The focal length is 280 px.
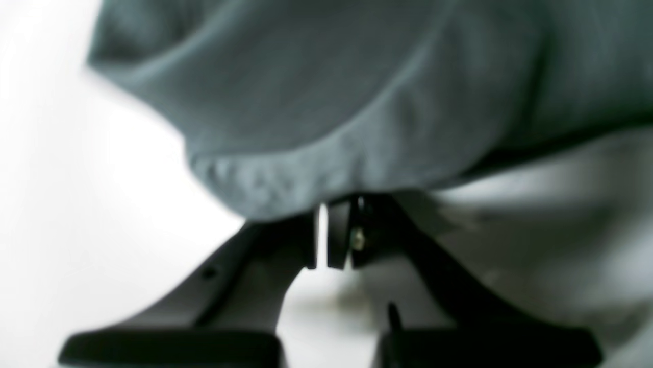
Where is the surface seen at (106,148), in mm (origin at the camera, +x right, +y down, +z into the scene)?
(-88, -15, 107)

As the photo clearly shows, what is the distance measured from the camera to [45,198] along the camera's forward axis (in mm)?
115

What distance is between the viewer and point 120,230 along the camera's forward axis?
11.5 centimetres

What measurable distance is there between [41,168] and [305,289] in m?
0.120

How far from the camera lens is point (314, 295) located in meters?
0.115

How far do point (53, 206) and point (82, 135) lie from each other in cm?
3.6

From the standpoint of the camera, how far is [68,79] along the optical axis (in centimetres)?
10.3

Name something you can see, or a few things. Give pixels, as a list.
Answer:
- grey cloth [357,113]

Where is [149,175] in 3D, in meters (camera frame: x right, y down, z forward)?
(-0.071, -0.004, 0.107)

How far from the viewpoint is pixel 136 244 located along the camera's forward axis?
4.53 inches

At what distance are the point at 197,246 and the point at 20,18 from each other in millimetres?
109

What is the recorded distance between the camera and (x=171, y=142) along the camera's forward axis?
0.104 metres

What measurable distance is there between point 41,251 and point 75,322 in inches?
1.47

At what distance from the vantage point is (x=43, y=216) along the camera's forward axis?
118 millimetres

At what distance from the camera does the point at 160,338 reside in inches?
1.55
